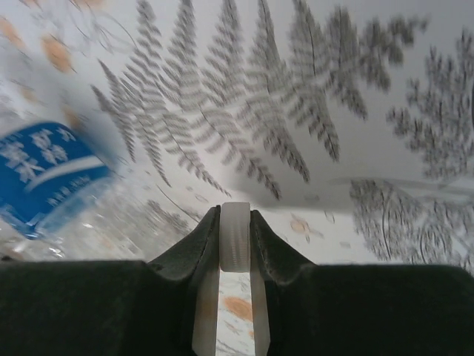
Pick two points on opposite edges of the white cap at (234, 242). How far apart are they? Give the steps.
Physical span: about 3.2 cm
Edge pixels: (234, 202), (234, 271)
Apparent span = 271 - 202 = 69 px
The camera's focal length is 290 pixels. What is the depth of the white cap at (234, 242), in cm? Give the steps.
Distance = focal length * physical span / apparent span = 290 * 3.2 / 69 = 13.4 cm
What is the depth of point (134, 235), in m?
0.24
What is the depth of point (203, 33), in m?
0.11
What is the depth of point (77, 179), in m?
0.16
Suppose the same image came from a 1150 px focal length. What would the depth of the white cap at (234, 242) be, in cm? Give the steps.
Distance = focal length * physical span / apparent span = 1150 * 3.2 / 69 = 53.3 cm
